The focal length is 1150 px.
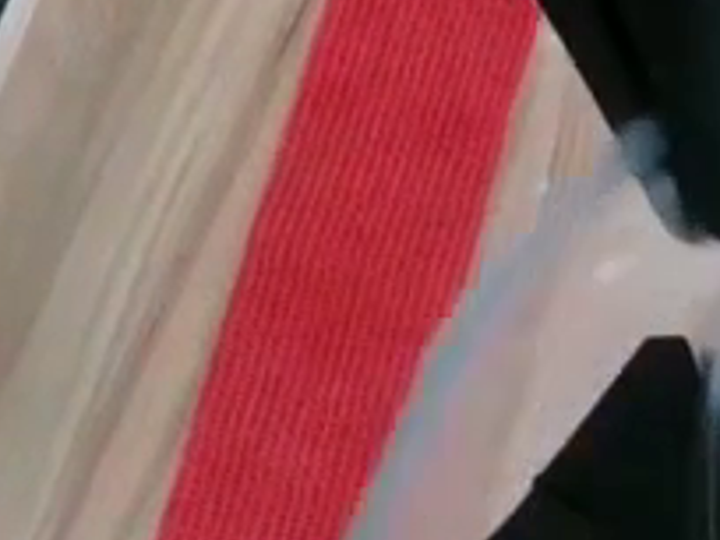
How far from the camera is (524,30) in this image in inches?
10.52

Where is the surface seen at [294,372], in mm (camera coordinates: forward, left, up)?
(259, 13, -22)

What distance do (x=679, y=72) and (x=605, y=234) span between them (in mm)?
156

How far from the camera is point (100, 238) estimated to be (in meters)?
0.271

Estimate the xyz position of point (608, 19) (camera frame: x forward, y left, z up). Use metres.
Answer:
(0.107, -0.024, 0.024)

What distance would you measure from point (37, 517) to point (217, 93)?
0.099 metres

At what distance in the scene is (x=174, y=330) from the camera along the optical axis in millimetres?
265

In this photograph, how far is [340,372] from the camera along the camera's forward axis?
10.15 inches

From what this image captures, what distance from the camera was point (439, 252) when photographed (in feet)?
0.851

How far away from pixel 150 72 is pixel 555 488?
220mm

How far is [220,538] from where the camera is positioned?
0.835 ft

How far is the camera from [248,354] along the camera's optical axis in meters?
0.261

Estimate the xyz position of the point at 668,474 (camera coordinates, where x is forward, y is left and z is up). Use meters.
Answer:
(0.075, -0.021, -0.014)

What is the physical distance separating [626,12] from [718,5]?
0.010 metres

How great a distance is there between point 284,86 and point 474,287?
6.5 centimetres

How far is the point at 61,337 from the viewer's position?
26.7cm

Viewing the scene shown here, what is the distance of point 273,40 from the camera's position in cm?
27.5

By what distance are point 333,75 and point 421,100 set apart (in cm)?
2.1
